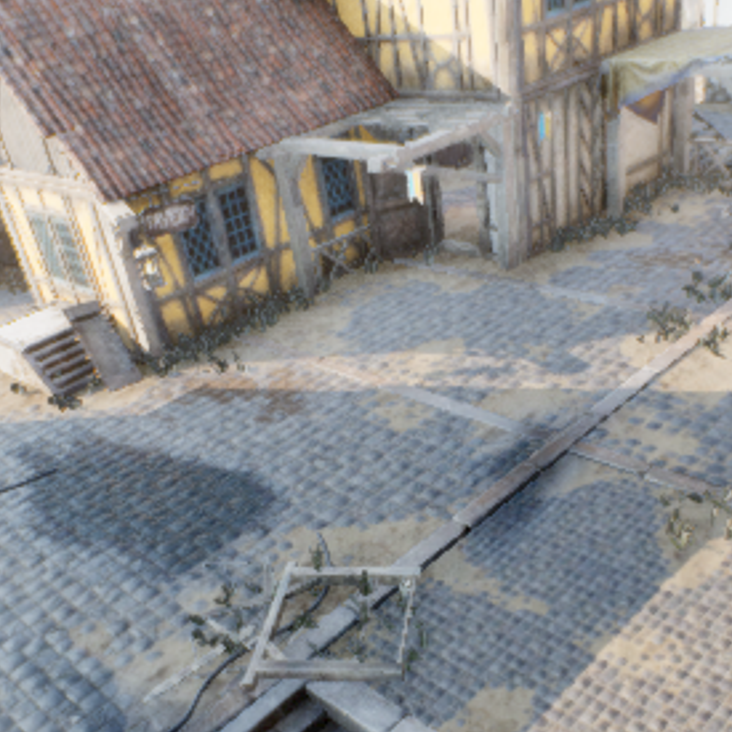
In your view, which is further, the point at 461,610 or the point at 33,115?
the point at 33,115

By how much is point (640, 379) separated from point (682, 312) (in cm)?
242

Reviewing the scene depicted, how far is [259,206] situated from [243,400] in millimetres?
4244

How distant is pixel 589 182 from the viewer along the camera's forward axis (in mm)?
17782

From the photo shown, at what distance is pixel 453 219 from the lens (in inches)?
783

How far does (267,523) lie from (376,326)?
569 cm

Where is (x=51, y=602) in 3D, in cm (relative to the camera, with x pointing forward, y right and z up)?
(957, -360, -275)

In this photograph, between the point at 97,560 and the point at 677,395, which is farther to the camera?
the point at 677,395

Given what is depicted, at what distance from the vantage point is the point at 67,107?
13.8 meters

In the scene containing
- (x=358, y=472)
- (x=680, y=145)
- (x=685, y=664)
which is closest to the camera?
(x=685, y=664)

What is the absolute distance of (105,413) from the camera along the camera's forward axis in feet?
45.0

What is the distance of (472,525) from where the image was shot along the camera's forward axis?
9.65m

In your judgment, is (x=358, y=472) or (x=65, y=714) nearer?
(x=65, y=714)

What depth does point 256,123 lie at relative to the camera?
15445 millimetres

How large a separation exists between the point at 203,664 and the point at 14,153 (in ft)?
34.9

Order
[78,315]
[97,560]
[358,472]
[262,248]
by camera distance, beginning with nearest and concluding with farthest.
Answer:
[97,560] → [358,472] → [78,315] → [262,248]

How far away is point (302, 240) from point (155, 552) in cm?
784

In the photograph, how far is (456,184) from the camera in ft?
73.2

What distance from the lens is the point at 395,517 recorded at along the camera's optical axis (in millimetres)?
10058

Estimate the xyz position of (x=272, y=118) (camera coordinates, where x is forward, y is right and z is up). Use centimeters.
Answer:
(1565, -160, 418)

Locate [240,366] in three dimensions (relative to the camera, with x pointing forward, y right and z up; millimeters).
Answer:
(14407, -2077, -81)

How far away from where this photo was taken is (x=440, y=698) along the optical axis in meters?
7.49

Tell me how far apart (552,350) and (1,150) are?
10.2 metres
